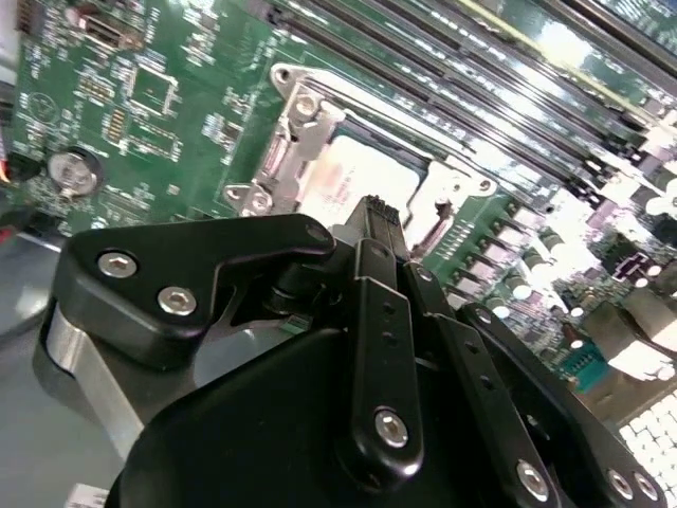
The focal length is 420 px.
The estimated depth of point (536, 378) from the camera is 10.2 cm.
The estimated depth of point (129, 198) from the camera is 19.2 cm.
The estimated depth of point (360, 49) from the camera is 15.2 cm.
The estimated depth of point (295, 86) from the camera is 15.8 cm.
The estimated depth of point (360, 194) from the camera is 17.5 cm.
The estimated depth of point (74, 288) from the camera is 6.8 cm.
